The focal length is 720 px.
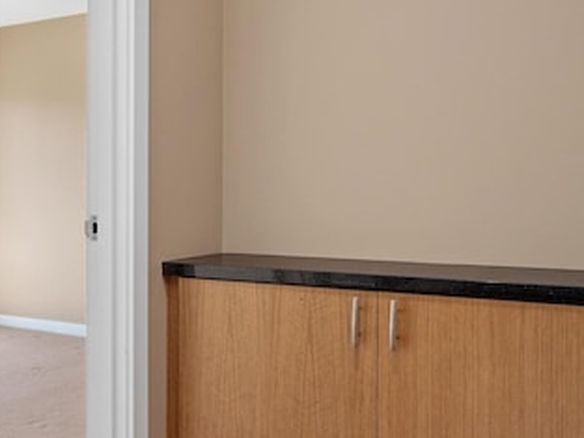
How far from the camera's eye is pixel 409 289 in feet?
5.56

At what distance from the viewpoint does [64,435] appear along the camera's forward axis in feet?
10.4

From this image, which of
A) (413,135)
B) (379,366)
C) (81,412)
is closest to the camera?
(379,366)

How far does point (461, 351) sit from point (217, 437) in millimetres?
696

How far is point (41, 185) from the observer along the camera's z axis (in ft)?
18.7

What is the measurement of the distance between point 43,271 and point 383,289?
4.55 m

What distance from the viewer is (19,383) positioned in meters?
4.04

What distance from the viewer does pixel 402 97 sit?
6.82 ft

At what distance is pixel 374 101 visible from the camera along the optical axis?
2115 millimetres

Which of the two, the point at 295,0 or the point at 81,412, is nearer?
the point at 295,0

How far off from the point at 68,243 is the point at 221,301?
4012 millimetres

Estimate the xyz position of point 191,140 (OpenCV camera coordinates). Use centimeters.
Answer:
(-30, -23, 212)

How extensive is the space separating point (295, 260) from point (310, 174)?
0.26 m

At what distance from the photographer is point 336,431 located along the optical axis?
1767 mm

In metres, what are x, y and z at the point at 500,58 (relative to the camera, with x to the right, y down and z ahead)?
(0.53, -0.41, 1.97)

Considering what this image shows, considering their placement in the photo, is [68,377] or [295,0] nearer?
[295,0]

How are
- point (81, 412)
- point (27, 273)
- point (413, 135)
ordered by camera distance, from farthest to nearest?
1. point (27, 273)
2. point (81, 412)
3. point (413, 135)

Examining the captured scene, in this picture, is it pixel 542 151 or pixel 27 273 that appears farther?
pixel 27 273

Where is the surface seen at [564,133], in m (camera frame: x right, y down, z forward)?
(0.67, -0.21, 1.90)

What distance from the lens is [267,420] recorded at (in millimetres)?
1842

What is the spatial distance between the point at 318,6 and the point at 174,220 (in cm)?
76

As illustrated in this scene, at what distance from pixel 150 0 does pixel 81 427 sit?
2167 mm

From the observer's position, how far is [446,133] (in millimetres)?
2027
